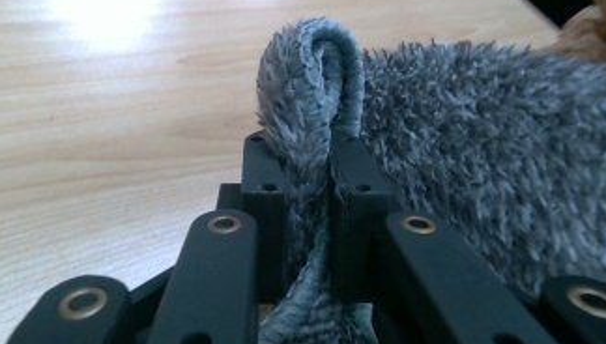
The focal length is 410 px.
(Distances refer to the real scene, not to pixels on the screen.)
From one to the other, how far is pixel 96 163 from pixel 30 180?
0.030 m

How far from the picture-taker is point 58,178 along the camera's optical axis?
184 millimetres

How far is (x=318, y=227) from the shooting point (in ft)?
0.322

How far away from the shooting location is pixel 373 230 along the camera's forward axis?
0.085 m

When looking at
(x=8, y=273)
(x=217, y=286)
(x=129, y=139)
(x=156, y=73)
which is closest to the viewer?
(x=217, y=286)

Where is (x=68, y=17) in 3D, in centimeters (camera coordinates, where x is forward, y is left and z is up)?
(24.3, 14.7, 9.7)

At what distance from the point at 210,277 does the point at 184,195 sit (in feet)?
0.488

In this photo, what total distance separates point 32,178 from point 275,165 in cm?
14.5

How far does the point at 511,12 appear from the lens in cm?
50.4

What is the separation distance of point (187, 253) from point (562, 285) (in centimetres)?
6.0

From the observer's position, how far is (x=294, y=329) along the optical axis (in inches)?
3.54

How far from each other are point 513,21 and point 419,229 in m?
0.501

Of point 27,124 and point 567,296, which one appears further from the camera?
point 27,124

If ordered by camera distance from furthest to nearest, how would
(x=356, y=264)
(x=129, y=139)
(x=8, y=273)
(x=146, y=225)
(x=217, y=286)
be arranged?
(x=129, y=139) > (x=146, y=225) > (x=8, y=273) > (x=356, y=264) > (x=217, y=286)

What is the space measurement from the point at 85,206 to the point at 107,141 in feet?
0.131

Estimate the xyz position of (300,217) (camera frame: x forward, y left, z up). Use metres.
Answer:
(0.098, 0.001, -0.011)

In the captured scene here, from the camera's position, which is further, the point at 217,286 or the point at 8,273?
the point at 8,273

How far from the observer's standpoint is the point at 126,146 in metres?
0.207

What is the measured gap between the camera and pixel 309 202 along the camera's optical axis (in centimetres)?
9.9

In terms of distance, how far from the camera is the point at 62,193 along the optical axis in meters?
0.181

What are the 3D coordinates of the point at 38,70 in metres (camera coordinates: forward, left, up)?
(0.213, 0.147, 0.057)

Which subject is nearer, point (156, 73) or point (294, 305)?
point (294, 305)

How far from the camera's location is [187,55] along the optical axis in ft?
0.863
